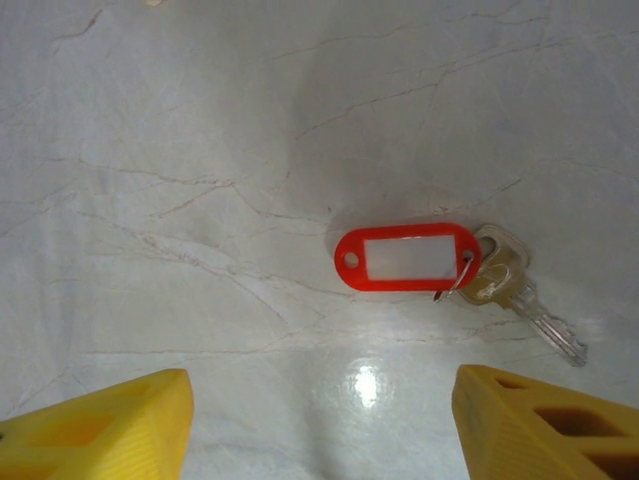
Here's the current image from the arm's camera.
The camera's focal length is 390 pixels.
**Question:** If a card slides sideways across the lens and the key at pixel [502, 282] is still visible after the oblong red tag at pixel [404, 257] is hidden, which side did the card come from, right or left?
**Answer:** Left.

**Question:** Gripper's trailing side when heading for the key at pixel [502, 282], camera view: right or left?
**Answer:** Left.

